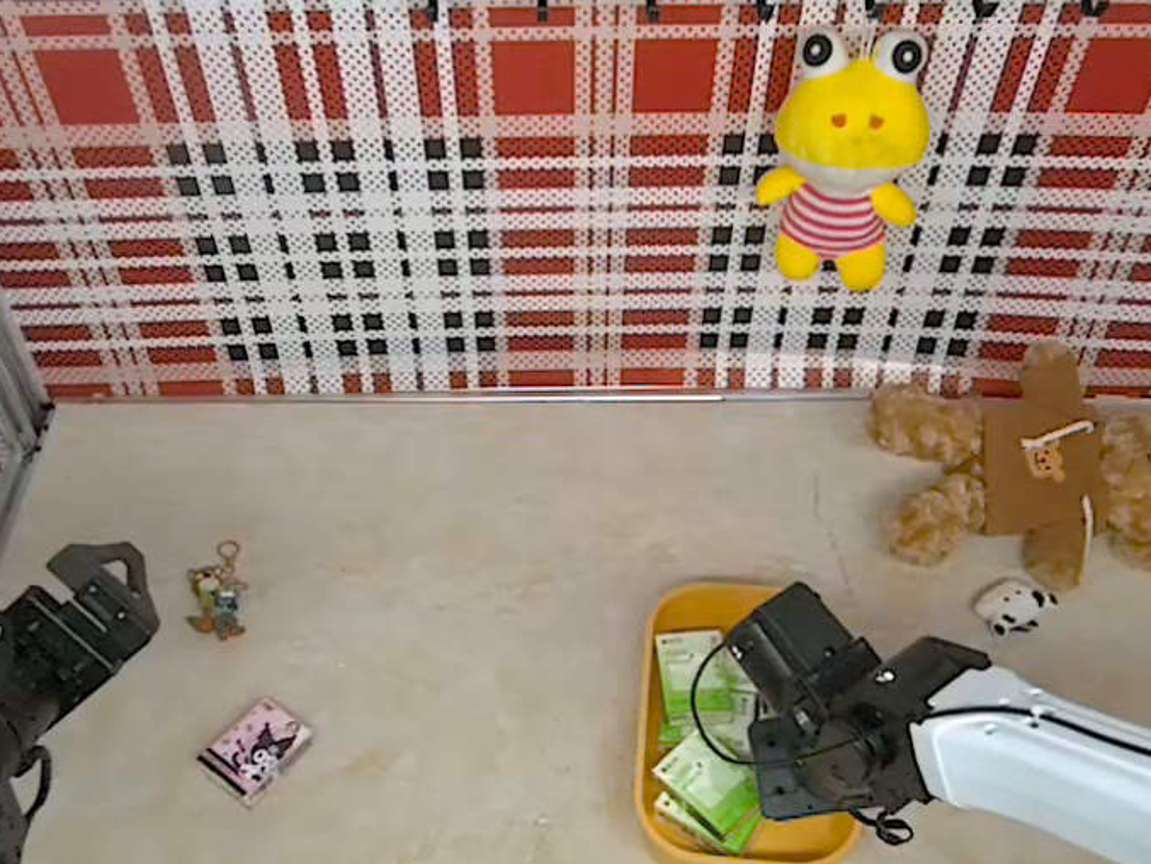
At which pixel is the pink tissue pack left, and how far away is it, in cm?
(264, 742), 97.2 cm
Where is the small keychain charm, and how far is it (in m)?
(220, 608), 1.075 m
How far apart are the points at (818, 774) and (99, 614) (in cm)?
42.5
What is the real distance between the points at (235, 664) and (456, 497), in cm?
25.4
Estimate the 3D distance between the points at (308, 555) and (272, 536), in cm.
4.4
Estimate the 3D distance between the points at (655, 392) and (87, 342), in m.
0.575
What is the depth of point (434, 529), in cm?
115.3
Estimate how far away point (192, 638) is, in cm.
106.8
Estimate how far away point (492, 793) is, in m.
0.989
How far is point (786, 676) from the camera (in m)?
0.739
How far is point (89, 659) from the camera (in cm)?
67.4
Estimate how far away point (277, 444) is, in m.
1.236
